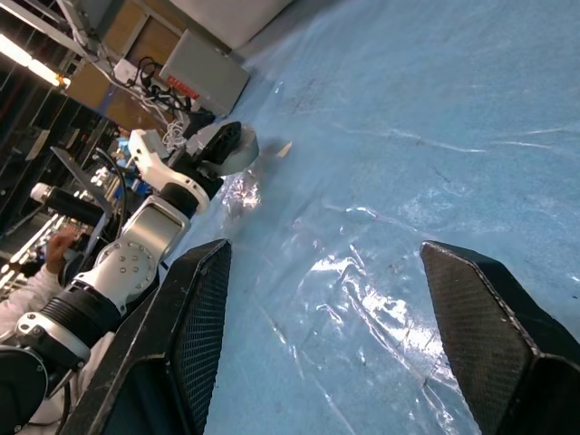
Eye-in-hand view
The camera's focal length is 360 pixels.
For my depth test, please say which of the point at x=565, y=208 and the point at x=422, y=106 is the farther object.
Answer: the point at x=422, y=106
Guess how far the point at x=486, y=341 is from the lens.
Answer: 0.071 m
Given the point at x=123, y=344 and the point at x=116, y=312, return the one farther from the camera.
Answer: the point at x=116, y=312
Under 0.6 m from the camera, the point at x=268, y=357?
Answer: yes
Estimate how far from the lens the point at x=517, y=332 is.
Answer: 0.063 m
